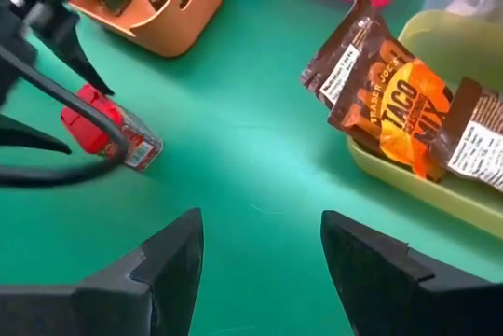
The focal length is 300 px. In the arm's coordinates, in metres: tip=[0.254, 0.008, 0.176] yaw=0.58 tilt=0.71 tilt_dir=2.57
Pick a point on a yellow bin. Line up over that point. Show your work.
Yellow bin: pixel (454, 180)
Spot straight below the gripper: (314, 244)
Gap right in the picture ≈ 0.115 m
Gap up in the picture ≈ 0.048 m
Picture right, in the arm's axes = (cos(yaw), sin(yaw)) = (cos(0.58), sin(0.58)) = (0.836, 0.548)
Picture up, in the arm's axes = (-sin(yaw), cos(yaw)) = (-0.548, 0.836)
Move = gap right × picture right + gap up × picture up = 0.115 × (0.836, 0.548) + 0.048 × (-0.548, 0.836) = (0.070, 0.103) m
Target = tip + move = (0.254, 0.008) + (0.070, 0.103) = (0.324, 0.111) m
Length of the move = √(0.070² + 0.103²) = 0.125 m
Lined up to begin with (within 0.02 m)? 0.125 ≥ 0.02, so no
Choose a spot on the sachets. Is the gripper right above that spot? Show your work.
Sachets: pixel (400, 97)
Spot straight below the gripper: (314, 244)
Gap right in the picture ≈ 0.074 m
Gap up in the picture ≈ 0.101 m
Picture right, in the arm's axes = (cos(yaw), sin(yaw)) = (cos(0.58), sin(0.58)) = (0.836, 0.548)
Picture up, in the arm's axes = (-sin(yaw), cos(yaw)) = (-0.548, 0.836)
Move = gap right × picture right + gap up × picture up = 0.074 × (0.836, 0.548) + 0.101 × (-0.548, 0.836) = (0.007, 0.125) m
Target = tip + move = (0.254, 0.008) + (0.007, 0.125) = (0.261, 0.133) m
Length of the move = √(0.007² + 0.125²) = 0.125 m
Lined up (within 0.02 m)? 0.125 ≥ 0.02, so no
